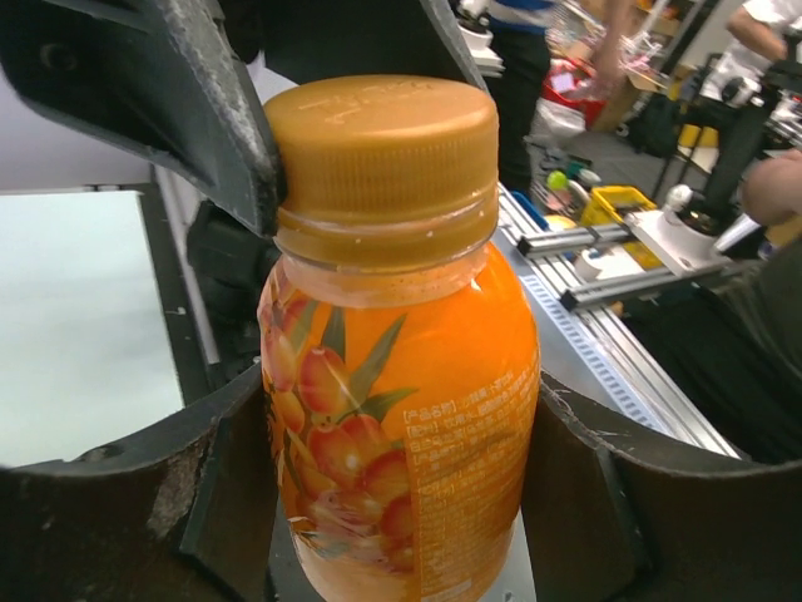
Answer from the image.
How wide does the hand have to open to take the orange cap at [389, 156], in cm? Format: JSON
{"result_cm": 3.5}
